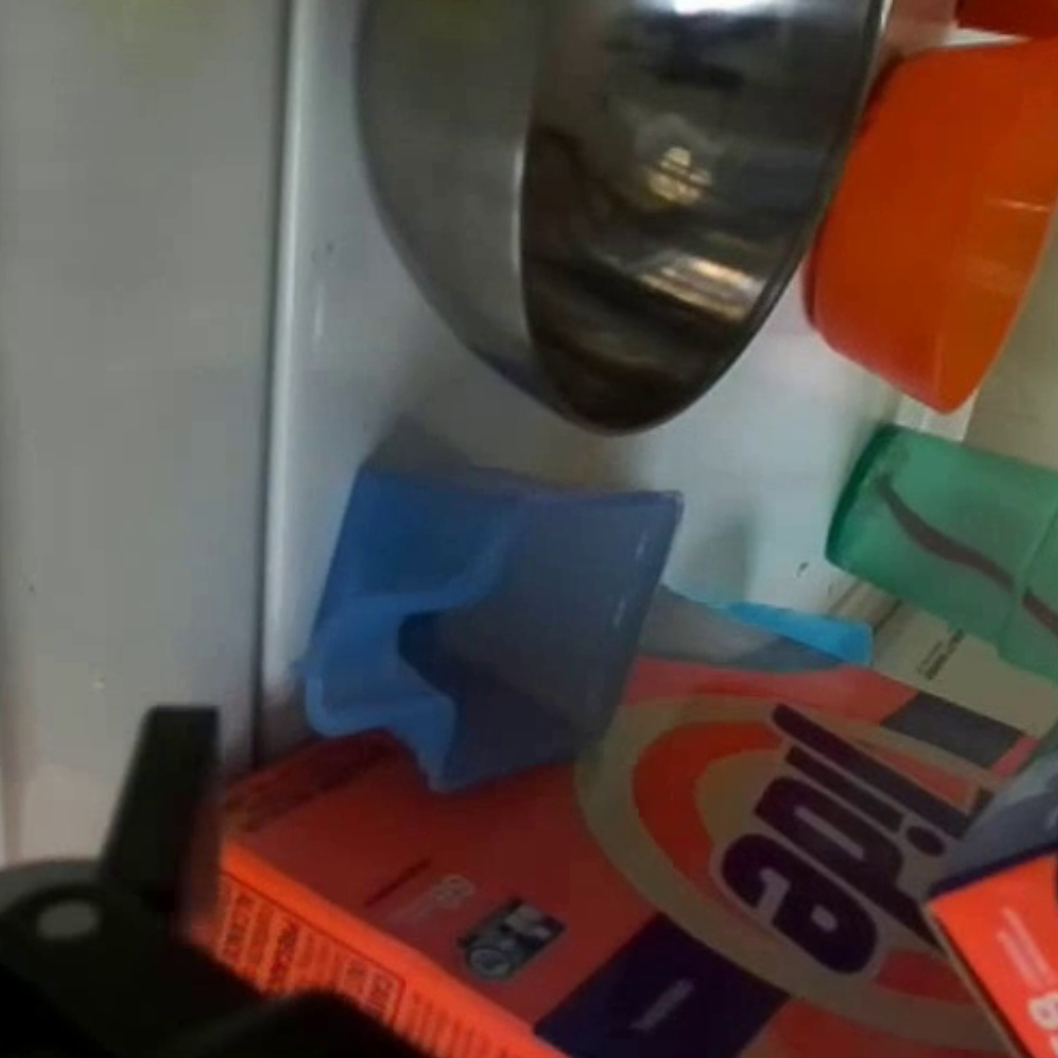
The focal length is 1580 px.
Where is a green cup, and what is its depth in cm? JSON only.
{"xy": [1031, 549], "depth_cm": 65.1}
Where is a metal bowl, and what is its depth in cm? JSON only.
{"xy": [631, 1], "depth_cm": 26.3}
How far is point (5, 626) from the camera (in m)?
0.258
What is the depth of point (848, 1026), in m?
0.285
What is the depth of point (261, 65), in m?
0.258
